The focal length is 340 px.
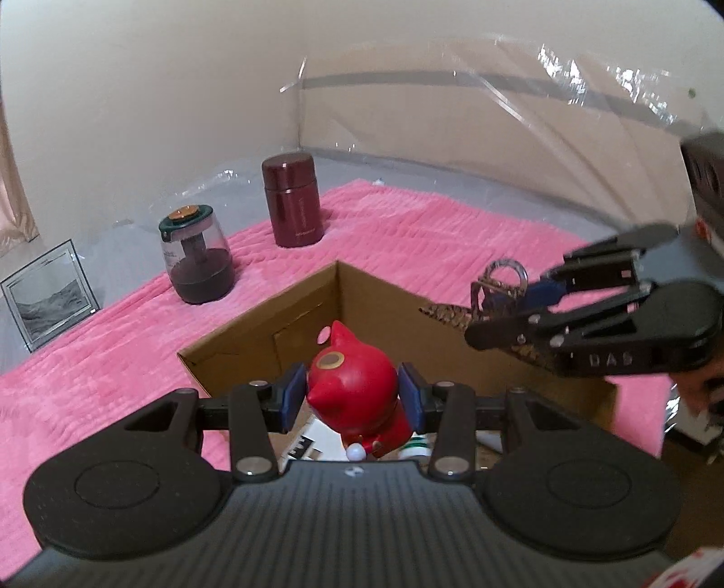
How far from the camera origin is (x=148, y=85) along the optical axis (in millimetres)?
918

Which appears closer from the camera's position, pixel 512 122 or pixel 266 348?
pixel 266 348

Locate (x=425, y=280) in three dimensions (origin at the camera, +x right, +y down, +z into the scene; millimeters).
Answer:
(123, -9, 563)

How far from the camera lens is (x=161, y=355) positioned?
1.484 ft

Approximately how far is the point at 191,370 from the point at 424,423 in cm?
25.0

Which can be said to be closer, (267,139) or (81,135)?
(81,135)

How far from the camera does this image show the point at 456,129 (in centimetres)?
98.8

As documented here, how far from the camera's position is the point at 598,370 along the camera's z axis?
0.365ft

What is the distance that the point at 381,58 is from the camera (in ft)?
3.49

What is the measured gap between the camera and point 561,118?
735 millimetres

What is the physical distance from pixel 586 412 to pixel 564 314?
17.4cm

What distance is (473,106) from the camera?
0.91 m

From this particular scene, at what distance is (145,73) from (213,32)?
332mm

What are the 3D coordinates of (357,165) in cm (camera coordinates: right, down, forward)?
(1.8, -45.8, 123.0)

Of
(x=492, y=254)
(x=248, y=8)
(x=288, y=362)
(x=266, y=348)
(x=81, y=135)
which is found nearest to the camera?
(x=266, y=348)

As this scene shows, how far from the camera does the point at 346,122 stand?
1.29m

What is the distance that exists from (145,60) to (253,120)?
0.57 m

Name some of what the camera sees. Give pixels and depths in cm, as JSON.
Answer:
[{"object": "white printed packet", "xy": [308, 441], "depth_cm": 33.0}, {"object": "glossy red cat-shaped plastic figurine", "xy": [351, 391], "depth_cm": 12.8}, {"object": "open brown cardboard box", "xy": [254, 330], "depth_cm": 32.6}]
